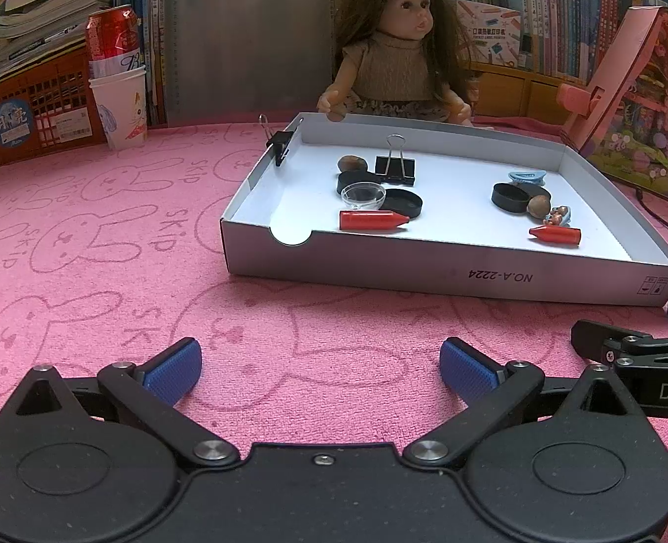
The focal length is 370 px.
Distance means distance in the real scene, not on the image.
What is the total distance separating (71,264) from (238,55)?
0.36m

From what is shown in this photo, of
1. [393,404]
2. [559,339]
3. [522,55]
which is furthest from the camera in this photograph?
[522,55]

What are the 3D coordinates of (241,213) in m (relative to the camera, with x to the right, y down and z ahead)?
(-0.053, -0.033, 0.204)

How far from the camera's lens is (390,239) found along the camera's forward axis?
0.17m

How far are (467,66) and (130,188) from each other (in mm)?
476

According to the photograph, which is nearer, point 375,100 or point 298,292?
point 298,292

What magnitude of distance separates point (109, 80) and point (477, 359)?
44.9 cm

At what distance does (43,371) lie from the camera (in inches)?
2.99

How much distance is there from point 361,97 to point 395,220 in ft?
0.84

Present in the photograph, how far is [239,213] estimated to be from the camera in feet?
0.67

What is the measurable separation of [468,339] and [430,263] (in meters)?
0.04

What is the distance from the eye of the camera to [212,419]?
0.13 m

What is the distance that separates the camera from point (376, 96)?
0.41 metres

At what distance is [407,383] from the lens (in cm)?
15.1

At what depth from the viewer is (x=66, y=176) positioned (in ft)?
1.08

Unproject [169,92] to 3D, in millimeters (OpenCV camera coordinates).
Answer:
(-221, -239, 419)

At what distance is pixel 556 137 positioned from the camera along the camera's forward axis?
0.47m

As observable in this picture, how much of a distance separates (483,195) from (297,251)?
0.620ft

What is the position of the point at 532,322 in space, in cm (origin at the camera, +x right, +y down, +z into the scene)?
(10.8, 2.9, 17.8)

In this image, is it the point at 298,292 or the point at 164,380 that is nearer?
the point at 164,380

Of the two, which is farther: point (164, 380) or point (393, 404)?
point (393, 404)

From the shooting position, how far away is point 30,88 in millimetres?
344

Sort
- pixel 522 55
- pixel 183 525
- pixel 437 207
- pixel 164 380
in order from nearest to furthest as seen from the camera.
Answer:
1. pixel 183 525
2. pixel 164 380
3. pixel 437 207
4. pixel 522 55
